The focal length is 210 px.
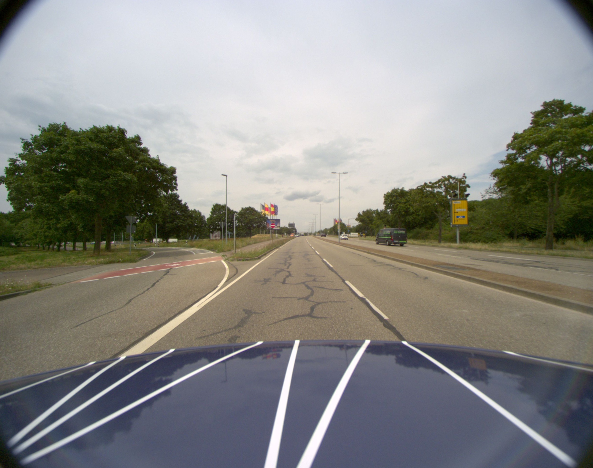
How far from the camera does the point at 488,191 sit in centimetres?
2917

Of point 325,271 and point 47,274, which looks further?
point 47,274

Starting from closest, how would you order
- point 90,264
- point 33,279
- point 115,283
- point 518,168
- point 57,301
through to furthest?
point 57,301 < point 115,283 < point 33,279 < point 90,264 < point 518,168

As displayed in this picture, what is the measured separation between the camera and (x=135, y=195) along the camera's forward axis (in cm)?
1933

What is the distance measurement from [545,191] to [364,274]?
67.6 ft

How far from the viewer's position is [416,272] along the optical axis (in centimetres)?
874

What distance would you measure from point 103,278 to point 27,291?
9.06 ft

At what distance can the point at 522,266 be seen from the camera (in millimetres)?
10891

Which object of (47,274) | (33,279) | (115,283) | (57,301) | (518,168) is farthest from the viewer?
(518,168)

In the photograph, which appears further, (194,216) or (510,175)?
(194,216)

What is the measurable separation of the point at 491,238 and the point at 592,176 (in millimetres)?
14651

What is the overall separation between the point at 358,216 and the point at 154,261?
58.4 m

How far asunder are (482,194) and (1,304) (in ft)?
142

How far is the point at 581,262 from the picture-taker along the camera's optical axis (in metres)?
12.5

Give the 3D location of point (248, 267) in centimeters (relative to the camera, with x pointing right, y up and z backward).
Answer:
(-251, -160, -1059)

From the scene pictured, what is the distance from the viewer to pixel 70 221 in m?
23.7

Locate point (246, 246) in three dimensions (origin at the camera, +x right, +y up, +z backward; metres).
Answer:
(-6.53, -1.27, -26.36)

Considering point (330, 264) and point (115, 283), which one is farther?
point (330, 264)

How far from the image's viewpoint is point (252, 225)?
7877cm

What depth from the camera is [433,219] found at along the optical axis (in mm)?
47492

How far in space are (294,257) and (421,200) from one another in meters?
22.6

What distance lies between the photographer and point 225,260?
1419 cm

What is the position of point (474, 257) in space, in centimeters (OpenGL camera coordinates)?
(1333, -157, -1574)
